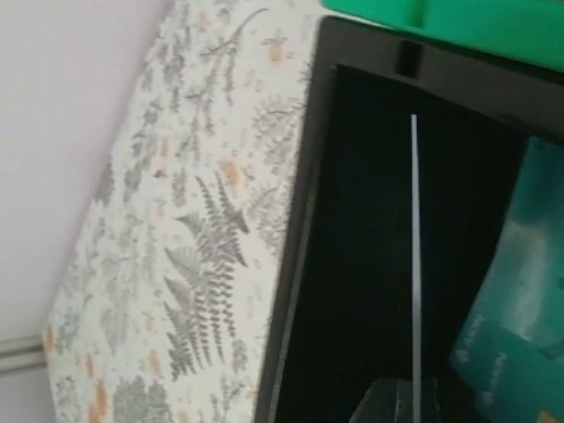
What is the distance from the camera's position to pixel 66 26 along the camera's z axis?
1.427 feet

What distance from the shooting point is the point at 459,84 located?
0.11m

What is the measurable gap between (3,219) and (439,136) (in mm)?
505

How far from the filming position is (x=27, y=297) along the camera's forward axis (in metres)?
0.71

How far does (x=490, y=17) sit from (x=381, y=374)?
11.0 centimetres

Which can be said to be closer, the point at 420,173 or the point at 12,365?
the point at 420,173

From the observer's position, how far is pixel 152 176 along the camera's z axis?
469 mm

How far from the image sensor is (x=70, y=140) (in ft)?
1.74

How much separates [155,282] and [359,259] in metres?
0.33

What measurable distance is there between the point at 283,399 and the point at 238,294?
194mm

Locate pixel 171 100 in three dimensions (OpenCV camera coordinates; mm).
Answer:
(-68, -72, 434)

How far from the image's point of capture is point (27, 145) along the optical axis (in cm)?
52.0

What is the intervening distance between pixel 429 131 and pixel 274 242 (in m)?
0.18

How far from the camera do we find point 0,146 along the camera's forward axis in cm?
51.4

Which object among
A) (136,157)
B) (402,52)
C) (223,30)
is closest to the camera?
(402,52)

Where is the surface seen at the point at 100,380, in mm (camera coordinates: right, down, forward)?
(-151, 146, 600)

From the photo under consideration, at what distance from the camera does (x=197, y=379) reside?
423mm

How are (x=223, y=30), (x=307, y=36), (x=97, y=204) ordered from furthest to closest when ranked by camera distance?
(x=97, y=204) > (x=223, y=30) > (x=307, y=36)

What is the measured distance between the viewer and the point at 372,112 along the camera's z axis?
152mm

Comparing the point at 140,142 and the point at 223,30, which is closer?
the point at 223,30

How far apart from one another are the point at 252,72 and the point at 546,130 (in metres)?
0.26

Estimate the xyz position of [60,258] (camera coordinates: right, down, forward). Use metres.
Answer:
(-0.206, 0.044, 0.670)

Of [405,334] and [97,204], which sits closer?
[405,334]
